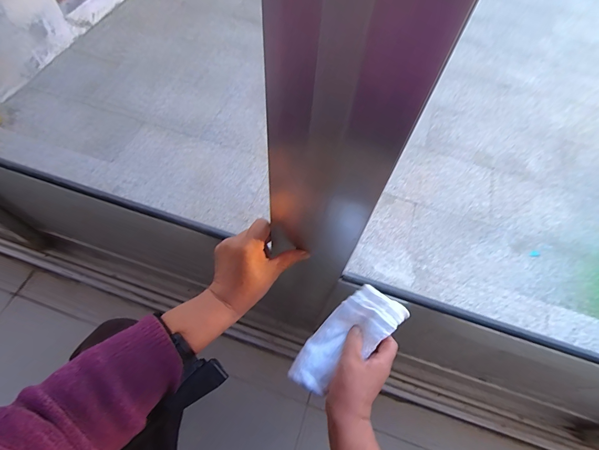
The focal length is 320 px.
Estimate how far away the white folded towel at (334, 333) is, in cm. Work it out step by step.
Edge pixels: (300, 385), (388, 297)
Actual size ≈ 16.6 cm
Size in pixels = √((388 − 300)² + (385 − 297)²) = 124 px
Distance from the camera = focal length × actual size ÷ size in pixels = 320 × 16.6 ÷ 124 = 42.8 cm
